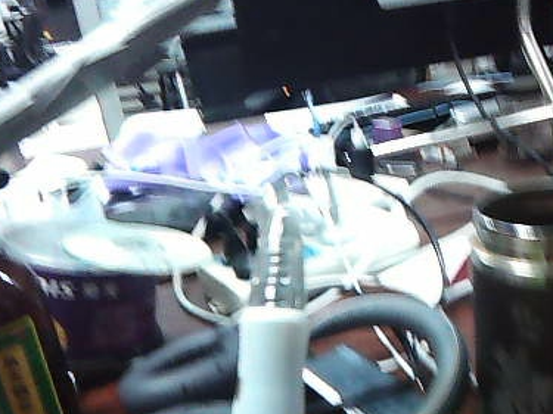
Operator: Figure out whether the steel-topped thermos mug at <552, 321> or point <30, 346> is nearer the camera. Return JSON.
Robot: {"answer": "steel-topped thermos mug at <552, 321>"}
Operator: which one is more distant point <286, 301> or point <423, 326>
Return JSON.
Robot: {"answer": "point <423, 326>"}
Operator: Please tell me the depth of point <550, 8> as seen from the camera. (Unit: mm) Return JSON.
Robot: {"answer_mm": 845}
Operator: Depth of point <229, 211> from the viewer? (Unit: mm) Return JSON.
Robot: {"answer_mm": 698}
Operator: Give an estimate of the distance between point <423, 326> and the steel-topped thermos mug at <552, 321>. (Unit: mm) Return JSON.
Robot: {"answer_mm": 128}
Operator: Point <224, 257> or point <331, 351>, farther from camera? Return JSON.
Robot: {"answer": "point <224, 257>"}
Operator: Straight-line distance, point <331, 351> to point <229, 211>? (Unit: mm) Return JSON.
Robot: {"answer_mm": 261}
